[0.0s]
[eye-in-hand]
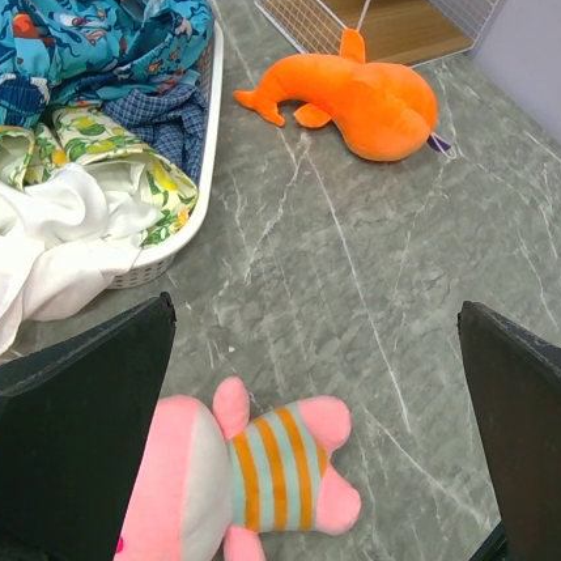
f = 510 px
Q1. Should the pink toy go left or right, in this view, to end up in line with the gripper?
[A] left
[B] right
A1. B

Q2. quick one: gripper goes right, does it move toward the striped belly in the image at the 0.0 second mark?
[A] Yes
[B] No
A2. B

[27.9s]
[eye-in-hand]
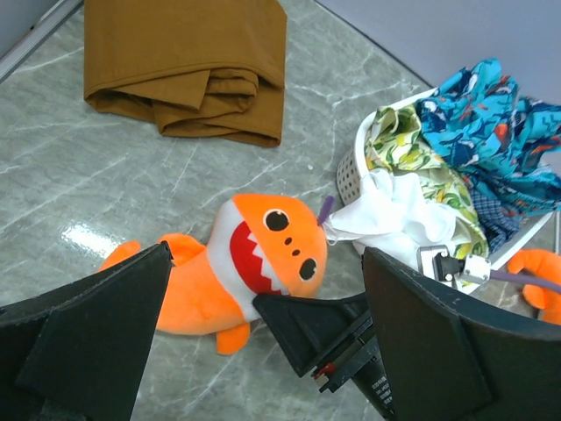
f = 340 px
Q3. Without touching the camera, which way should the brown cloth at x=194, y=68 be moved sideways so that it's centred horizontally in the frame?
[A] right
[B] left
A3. A

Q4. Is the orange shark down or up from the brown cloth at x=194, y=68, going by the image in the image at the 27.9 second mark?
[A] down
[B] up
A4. A

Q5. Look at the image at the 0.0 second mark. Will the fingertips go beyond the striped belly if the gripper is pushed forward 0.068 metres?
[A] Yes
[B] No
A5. A

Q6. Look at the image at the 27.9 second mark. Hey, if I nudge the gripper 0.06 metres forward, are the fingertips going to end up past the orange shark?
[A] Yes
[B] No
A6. B

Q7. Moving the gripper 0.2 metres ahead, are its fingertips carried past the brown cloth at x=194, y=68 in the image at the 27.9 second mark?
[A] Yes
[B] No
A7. B

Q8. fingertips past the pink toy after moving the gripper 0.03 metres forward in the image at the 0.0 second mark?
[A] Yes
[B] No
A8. A

